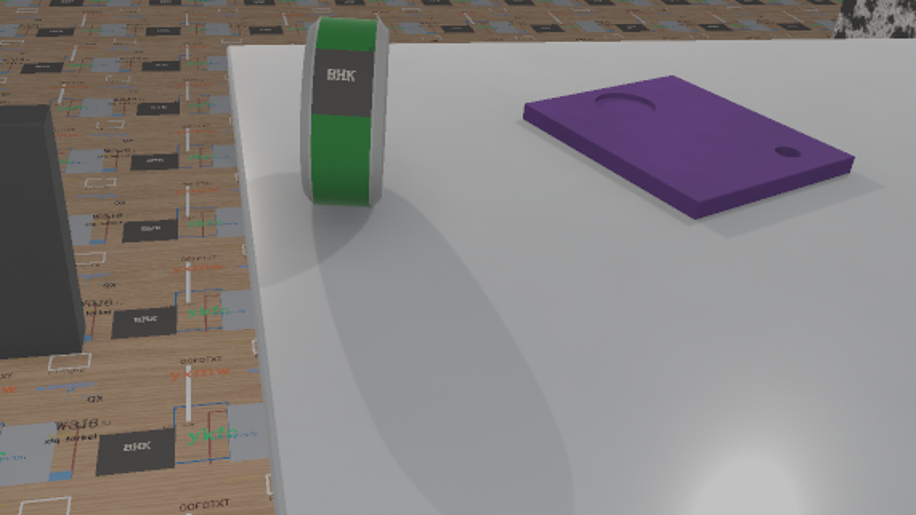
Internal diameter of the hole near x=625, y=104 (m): 0.04
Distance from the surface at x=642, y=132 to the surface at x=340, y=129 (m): 0.20
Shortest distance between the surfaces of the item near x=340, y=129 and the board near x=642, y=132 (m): 0.11
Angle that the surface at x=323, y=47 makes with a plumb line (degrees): 63
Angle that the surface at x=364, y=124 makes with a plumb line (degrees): 17
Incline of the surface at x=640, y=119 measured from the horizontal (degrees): 6
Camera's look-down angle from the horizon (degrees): 31
